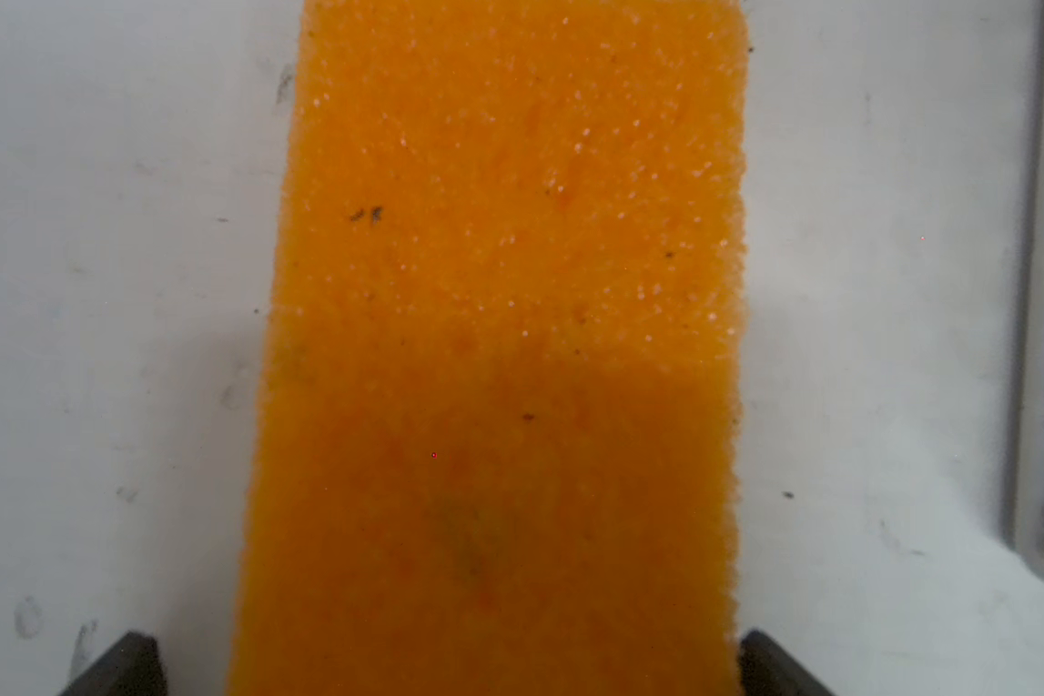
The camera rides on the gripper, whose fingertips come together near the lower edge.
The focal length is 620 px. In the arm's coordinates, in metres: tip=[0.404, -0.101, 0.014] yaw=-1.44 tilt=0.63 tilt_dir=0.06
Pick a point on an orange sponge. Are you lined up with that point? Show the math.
Orange sponge: at (483, 651)
Going straight down, the gripper lands at: (435, 665)
Error right in the picture ~ 0.006 m
Error up in the picture ~ 0.006 m
Picture right, in the arm's axes = (cos(yaw), sin(yaw)) = (cos(-1.44), sin(-1.44)) = (0.130, -0.991)
Picture up, in the arm's axes = (-sin(yaw), cos(yaw)) = (0.991, 0.130)
Move = error right * picture right + error up * picture up = 0.006 * (0.130, -0.991) + 0.006 * (0.991, 0.130) = (0.007, -0.005) m
New position = tip + move = (0.404, -0.101) + (0.007, -0.005) = (0.411, -0.106) m
Distance to move = sqrt(0.007**2 + (-0.005)**2) = 0.009 m
Lined up (within 0.02 m)? 0.009 < 0.02, so yes
